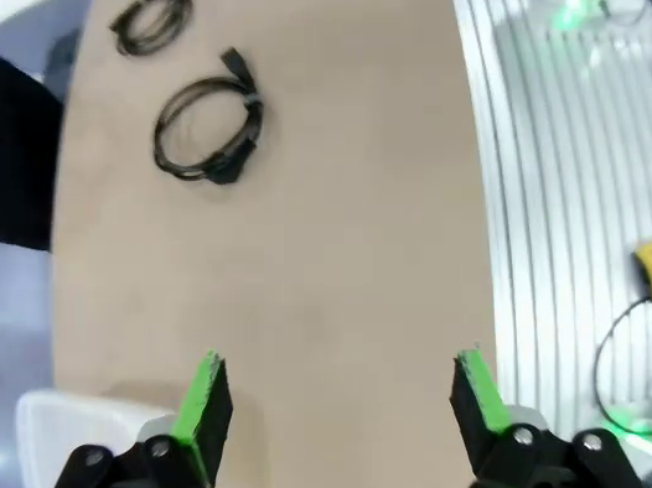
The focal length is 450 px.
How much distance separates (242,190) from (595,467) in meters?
0.488

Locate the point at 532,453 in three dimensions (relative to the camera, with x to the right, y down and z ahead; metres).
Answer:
(0.048, 0.049, 0.089)

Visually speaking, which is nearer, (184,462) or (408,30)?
(184,462)

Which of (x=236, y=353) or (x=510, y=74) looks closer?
(x=236, y=353)

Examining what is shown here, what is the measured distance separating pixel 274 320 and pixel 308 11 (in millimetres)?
400

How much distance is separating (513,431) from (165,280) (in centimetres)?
50.0

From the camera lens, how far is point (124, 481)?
0.290 ft

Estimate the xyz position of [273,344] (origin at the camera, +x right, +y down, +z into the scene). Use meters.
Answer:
(-0.059, 0.112, 0.491)

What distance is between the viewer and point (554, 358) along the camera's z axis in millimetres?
549

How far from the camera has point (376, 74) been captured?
511 mm

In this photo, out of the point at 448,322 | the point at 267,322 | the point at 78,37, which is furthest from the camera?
the point at 78,37

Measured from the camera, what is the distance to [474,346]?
444mm

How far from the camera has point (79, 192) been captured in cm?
58.7

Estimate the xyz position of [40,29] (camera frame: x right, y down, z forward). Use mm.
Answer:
(-1559, -1168, 1892)

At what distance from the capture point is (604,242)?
55.4 cm

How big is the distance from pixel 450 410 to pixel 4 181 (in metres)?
0.840

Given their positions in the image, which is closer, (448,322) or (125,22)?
(448,322)

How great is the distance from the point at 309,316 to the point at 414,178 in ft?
0.622

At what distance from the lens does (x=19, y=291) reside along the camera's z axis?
170.8cm

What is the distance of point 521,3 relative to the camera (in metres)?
0.629

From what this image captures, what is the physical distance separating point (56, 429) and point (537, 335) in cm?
65.6

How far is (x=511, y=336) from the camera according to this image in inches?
22.40

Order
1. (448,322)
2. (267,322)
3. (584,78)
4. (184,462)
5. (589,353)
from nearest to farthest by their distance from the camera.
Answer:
1. (184,462)
2. (448,322)
3. (267,322)
4. (589,353)
5. (584,78)
